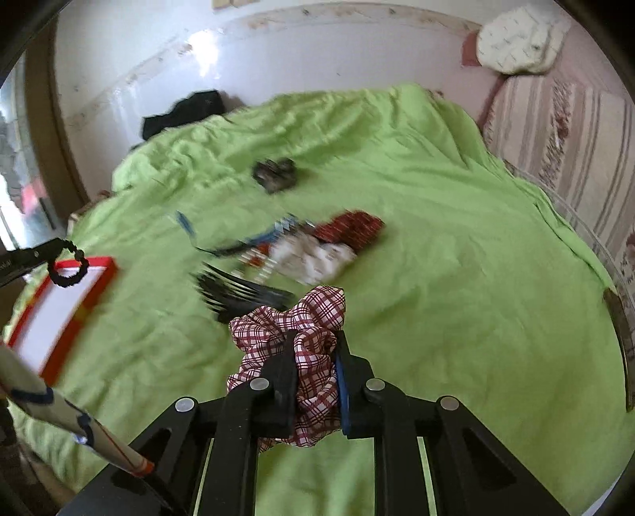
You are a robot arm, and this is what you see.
1. point (485, 191) further than 20cm from cam
Yes.
2. Find which of point (246, 292) and point (283, 143) lies farther from the camera.
point (283, 143)
3. What's the distance to point (108, 324) from the camera position? [centimeters] Number only.
24.9
4. farther from camera: point (221, 455) than point (350, 84)?
No.
